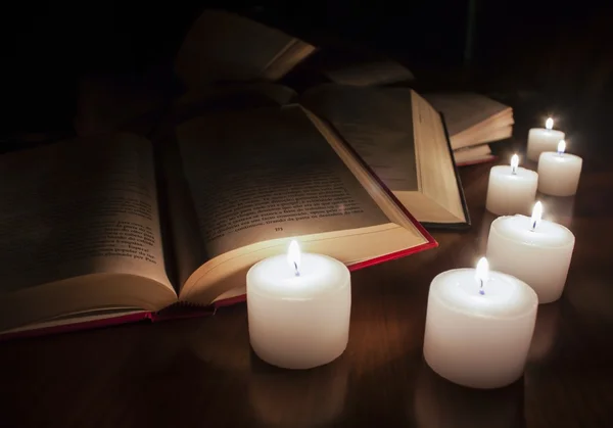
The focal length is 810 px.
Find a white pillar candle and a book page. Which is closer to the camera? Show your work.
White pillar candle: pixel (479, 326), depth ≈ 37.5 cm
Book page: pixel (268, 179), depth ≈ 48.2 cm
Comparison: 37.5 < 48.2
Answer: white pillar candle
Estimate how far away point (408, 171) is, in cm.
53.6
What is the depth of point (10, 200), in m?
0.481
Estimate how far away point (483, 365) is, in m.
0.377
